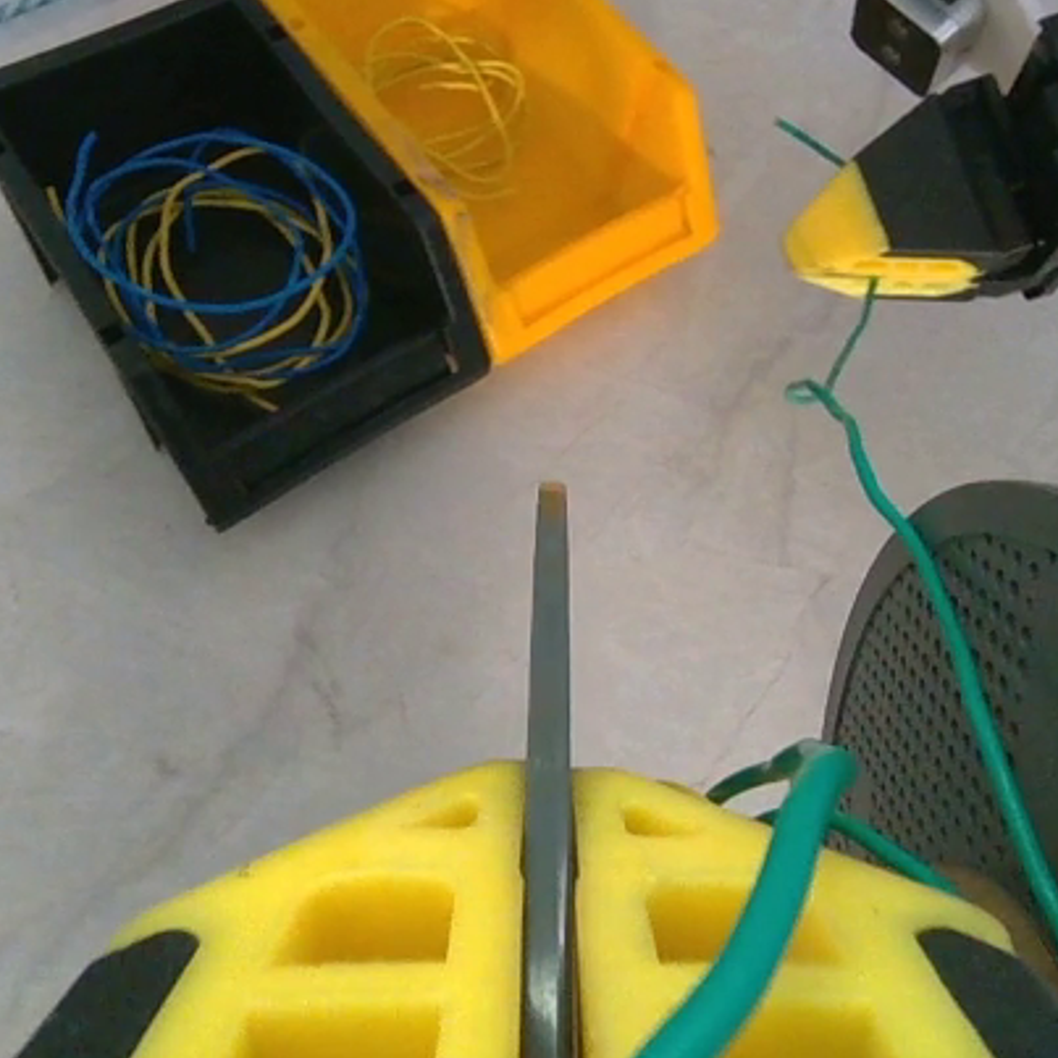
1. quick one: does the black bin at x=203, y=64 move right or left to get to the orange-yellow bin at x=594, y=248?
right
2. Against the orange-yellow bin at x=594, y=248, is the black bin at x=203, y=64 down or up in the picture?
up
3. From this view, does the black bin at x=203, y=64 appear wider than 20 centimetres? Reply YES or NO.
NO
